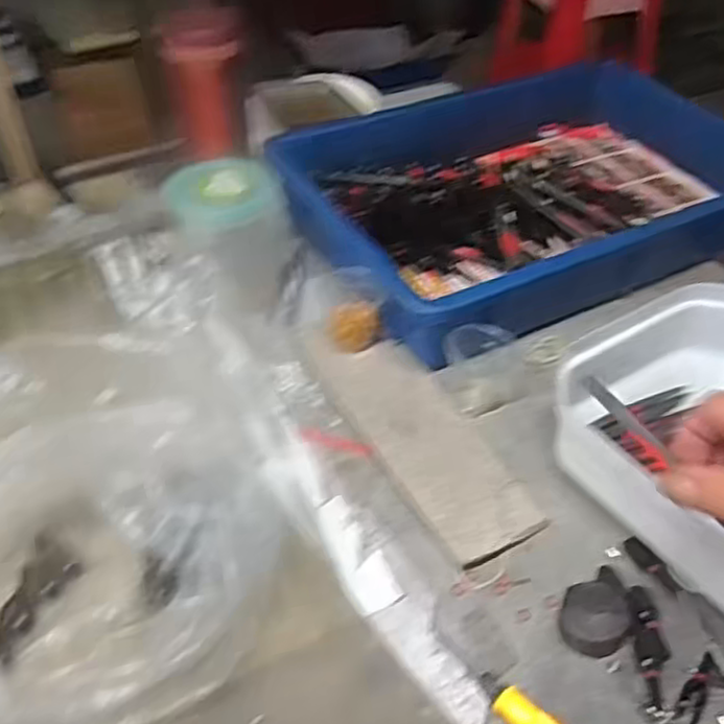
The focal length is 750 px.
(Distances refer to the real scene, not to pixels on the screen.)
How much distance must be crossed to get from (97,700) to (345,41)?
2.649 meters

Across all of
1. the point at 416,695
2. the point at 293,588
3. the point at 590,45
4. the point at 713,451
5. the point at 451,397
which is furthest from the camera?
the point at 590,45

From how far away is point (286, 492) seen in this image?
1.621 ft

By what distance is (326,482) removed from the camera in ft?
1.623

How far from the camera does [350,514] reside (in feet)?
1.554

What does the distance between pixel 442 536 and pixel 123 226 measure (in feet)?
1.483

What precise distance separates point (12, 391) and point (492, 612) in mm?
304

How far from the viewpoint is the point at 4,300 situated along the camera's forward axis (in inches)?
25.68

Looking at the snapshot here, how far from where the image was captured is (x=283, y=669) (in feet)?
1.311

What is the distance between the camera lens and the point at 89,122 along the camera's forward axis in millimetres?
2012

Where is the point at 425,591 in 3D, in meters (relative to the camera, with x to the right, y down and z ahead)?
(0.038, 0.137, 0.436)

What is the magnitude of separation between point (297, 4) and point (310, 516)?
2455 millimetres

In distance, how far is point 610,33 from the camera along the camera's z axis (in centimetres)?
203.5

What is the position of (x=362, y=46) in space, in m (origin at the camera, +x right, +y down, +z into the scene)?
(0.006, -1.105, 2.742)

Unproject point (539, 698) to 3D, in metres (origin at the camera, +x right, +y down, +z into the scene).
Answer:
(0.096, 0.182, 0.387)

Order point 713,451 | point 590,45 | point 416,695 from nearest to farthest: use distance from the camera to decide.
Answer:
point 713,451 → point 416,695 → point 590,45

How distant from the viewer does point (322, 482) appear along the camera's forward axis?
1.628 feet

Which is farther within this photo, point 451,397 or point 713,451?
point 451,397

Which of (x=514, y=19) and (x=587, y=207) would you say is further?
(x=514, y=19)

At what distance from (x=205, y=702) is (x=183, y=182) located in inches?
14.57

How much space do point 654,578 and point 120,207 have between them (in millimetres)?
591

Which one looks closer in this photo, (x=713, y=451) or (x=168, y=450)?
(x=713, y=451)

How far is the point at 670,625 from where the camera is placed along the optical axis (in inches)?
16.11
